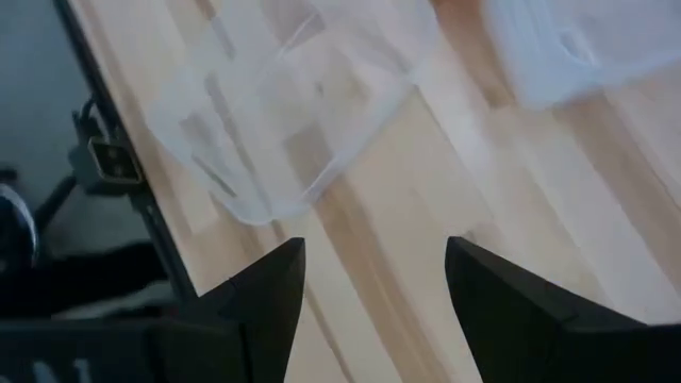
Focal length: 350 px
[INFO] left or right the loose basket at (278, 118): left
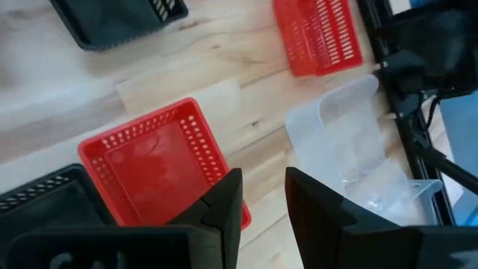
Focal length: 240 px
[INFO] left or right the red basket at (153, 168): left
